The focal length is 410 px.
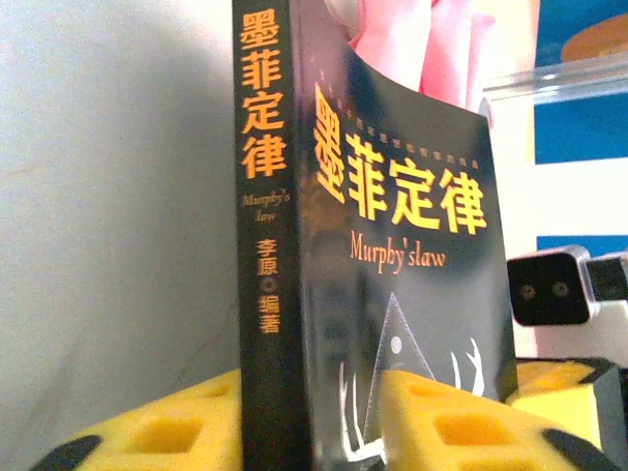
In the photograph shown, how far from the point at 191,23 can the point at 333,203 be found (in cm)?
9.2

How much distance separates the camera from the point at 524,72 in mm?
619

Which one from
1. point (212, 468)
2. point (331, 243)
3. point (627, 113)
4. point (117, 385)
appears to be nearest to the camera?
point (212, 468)

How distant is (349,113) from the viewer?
10.8 cm

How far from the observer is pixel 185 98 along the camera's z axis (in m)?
0.134

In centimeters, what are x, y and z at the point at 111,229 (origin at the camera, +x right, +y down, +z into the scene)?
(-5.4, -0.2, 10.8)

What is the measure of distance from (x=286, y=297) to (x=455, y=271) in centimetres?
9.2

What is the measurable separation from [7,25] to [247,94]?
0.057m

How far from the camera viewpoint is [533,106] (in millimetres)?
638

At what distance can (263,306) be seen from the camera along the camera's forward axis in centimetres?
7.0

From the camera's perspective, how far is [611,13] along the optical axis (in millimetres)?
479

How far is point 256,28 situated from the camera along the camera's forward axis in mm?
77

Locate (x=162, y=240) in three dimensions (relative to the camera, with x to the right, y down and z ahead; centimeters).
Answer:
(-4.6, 0.2, 12.4)

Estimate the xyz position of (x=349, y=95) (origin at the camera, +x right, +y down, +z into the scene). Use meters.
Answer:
(0.009, -0.037, 0.108)

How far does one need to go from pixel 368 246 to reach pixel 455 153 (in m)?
0.068

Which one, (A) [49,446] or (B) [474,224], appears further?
(B) [474,224]

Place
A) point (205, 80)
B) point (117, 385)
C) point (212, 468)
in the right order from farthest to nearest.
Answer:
point (205, 80) > point (117, 385) > point (212, 468)

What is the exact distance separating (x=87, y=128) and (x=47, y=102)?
11mm

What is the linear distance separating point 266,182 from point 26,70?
0.210ft

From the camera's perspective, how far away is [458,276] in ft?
0.474

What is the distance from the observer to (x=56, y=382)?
0.095 metres

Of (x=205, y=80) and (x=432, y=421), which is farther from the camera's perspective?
(x=205, y=80)
